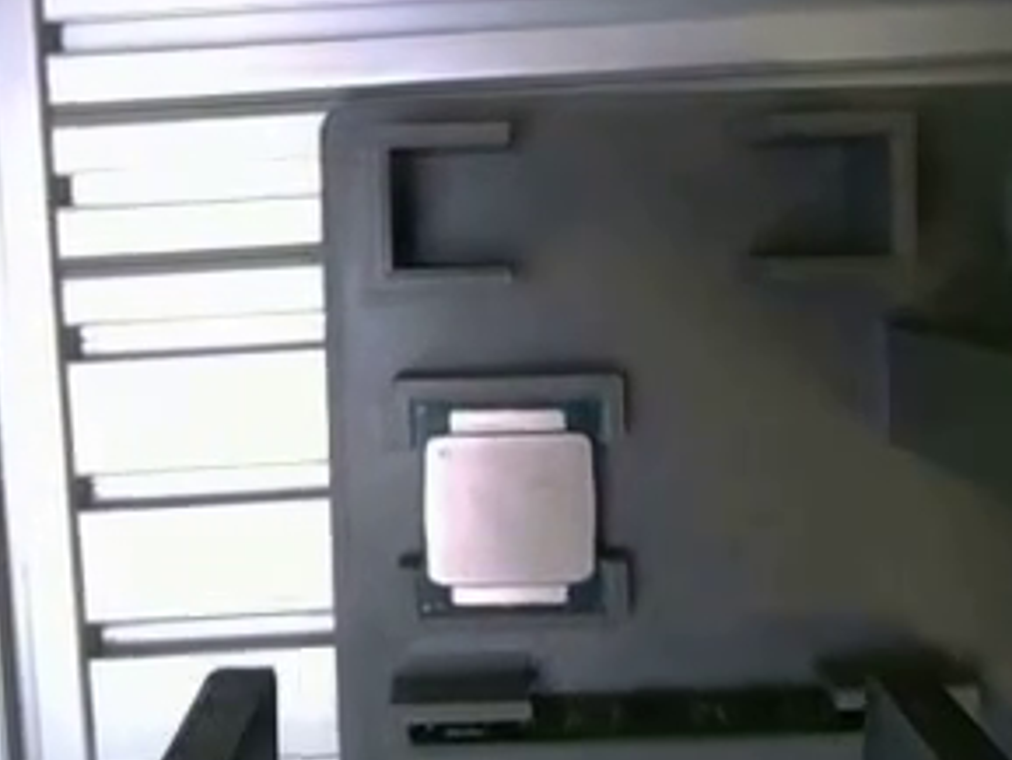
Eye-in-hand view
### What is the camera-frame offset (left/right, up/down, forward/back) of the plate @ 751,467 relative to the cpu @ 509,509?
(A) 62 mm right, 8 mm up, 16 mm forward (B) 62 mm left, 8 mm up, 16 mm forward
(A) 62 mm right, 8 mm up, 16 mm forward

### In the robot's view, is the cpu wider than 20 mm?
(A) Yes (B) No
(A) Yes

